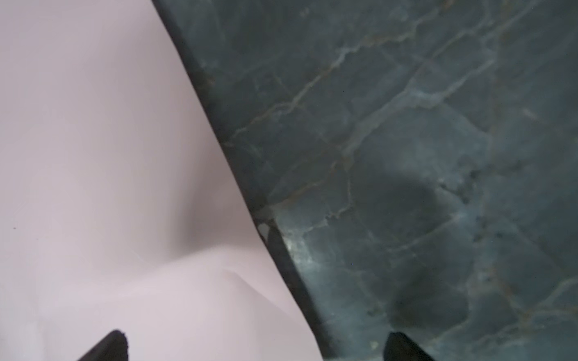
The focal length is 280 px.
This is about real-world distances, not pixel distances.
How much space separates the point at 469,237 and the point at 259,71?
82mm

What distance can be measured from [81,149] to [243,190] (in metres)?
0.07

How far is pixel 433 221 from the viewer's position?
0.305 feet

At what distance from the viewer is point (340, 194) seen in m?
0.09

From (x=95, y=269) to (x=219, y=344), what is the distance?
2.63 inches

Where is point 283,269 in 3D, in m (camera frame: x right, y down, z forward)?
(-0.003, 0.032, 0.106)

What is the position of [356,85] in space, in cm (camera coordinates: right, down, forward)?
(1.9, -2.6, 8.4)

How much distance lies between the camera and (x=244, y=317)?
117 mm

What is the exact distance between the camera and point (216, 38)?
8.4 centimetres

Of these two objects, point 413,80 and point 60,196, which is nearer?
point 413,80

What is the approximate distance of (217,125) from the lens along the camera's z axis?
0.09 meters

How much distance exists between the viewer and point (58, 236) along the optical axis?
11.6cm

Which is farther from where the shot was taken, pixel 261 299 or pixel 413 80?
pixel 261 299

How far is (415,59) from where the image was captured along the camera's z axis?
8.0 centimetres

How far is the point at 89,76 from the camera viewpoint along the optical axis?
0.303ft

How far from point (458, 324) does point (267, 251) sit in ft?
0.23

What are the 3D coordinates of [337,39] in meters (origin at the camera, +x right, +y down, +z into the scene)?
(0.013, -0.037, 0.081)

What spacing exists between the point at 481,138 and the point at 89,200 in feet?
0.46

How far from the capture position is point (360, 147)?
0.09 meters
